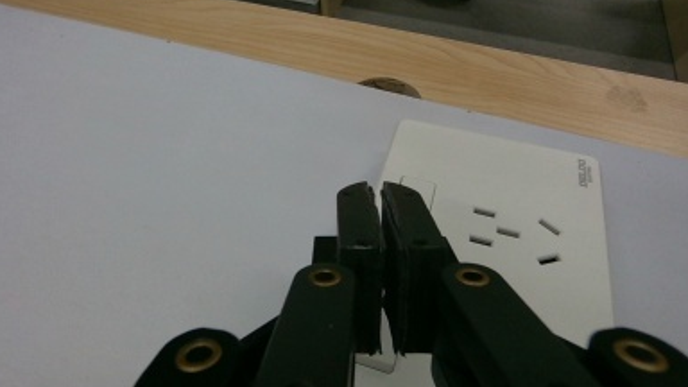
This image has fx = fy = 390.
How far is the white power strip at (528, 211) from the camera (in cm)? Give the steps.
Physical size: about 9.4 cm
Endpoints: (410, 122), (608, 271)
Apparent size = sqrt((608 - 410)^2 + (271 - 122)^2) = 248 px
Depth = focal length * physical size / apparent size = 390 * 9.4 / 248 = 14.8 cm
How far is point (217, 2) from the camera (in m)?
0.335
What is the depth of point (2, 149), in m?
0.205
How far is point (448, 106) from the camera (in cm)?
21.8
